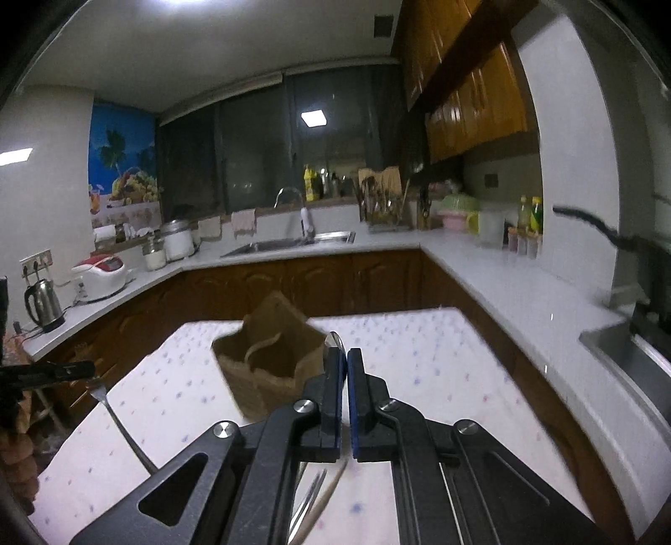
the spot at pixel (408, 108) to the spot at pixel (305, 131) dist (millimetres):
827
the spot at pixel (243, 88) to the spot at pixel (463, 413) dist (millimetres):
2493
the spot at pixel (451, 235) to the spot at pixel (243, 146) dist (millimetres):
1775
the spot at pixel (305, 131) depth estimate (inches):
70.2
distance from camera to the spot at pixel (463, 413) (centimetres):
30.2
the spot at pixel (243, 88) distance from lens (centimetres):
160.4
